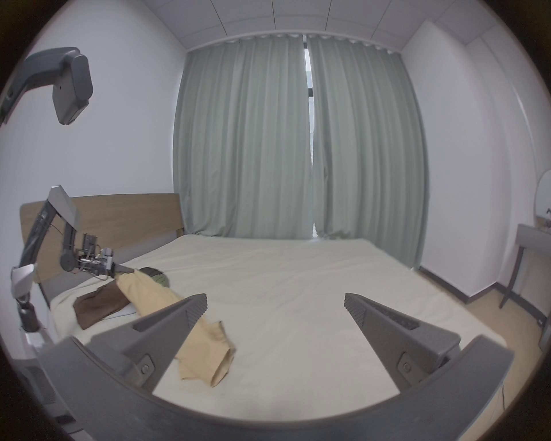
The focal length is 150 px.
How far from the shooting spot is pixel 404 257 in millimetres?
1320

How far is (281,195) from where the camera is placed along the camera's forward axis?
1398 mm

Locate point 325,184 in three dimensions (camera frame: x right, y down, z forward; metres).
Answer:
(0.468, -0.344, 1.342)

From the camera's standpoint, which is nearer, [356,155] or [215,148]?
[356,155]

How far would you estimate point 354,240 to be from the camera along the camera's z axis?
1371 millimetres

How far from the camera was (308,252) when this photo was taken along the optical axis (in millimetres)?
1100

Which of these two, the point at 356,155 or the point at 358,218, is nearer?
the point at 356,155

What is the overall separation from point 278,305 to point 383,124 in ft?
5.884

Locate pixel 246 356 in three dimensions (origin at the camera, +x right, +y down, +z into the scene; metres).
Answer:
(-0.079, 0.373, 0.319)

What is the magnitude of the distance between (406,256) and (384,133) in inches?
53.01

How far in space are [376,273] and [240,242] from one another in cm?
111.0

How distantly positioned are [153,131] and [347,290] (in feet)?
6.603

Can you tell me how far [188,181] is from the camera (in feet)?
4.853

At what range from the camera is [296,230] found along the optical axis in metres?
1.480

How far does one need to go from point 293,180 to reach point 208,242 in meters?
0.997

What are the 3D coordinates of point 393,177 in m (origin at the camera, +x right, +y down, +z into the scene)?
(1.187, -0.440, 1.213)

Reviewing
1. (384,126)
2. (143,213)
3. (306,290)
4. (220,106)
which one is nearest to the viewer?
(306,290)

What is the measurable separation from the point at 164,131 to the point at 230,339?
1.910 meters

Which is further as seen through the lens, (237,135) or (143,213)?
(237,135)

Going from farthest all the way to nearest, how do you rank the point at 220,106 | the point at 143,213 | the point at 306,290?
the point at 220,106 > the point at 143,213 > the point at 306,290

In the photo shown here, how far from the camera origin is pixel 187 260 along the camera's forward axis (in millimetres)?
904

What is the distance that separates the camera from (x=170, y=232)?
138.8 centimetres

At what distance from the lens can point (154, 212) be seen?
3.716 feet
